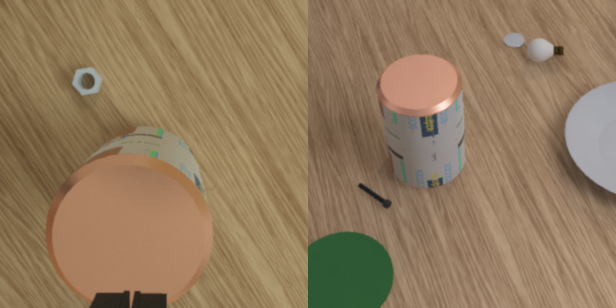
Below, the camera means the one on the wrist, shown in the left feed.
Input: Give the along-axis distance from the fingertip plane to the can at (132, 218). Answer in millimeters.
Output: Around 87 millimeters
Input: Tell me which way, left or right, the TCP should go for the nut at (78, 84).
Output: Left
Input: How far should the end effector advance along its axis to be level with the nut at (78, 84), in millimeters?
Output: Around 188 millimeters
